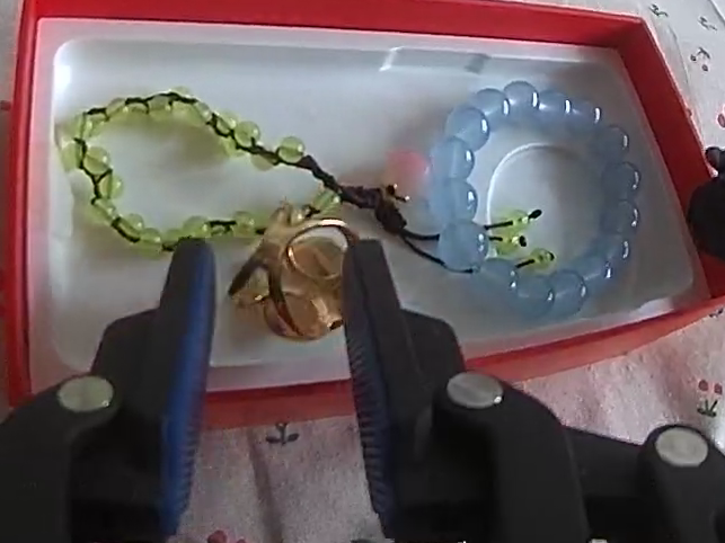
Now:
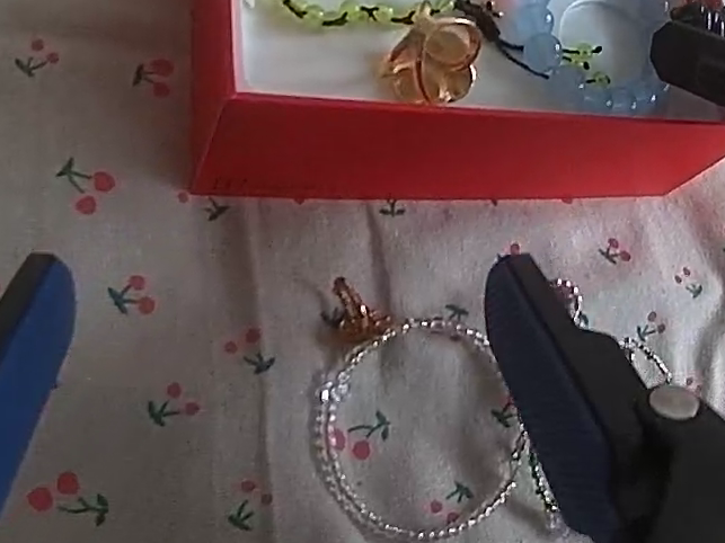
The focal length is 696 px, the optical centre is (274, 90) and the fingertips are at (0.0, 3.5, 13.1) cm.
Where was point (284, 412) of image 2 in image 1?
out of view
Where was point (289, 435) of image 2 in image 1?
out of view
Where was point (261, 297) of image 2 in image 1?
out of view
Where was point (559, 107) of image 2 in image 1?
[483, 317]
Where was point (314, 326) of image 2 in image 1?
out of view
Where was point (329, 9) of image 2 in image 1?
[169, 231]
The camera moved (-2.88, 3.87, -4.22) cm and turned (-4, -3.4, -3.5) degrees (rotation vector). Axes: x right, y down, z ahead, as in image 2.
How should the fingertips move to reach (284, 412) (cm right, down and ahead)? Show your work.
In image 1: out of view, so can't triangulate
Estimated depth ≈ 16.3 cm
Right of the camera ≈ 0.3 cm
Down from the camera ≈ 8.2 cm
Offset = (right, down, depth) - fingertips = (0.3, 8.2, 16.3) - (0.0, 3.5, 13.1) = (0.3, 4.7, 3.2) cm
Between the fingers? no
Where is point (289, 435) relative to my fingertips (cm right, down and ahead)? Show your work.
In image 1: out of view, so can't triangulate
Estimated depth ≈ 16.0 cm
Right of the camera ≈ 0.4 cm
Down from the camera ≈ 8.7 cm
Offset = (right, down, depth) - fingertips = (0.4, 8.7, 16.0) - (0.0, 3.5, 13.1) = (0.4, 5.2, 2.9) cm
Between the fingers? no
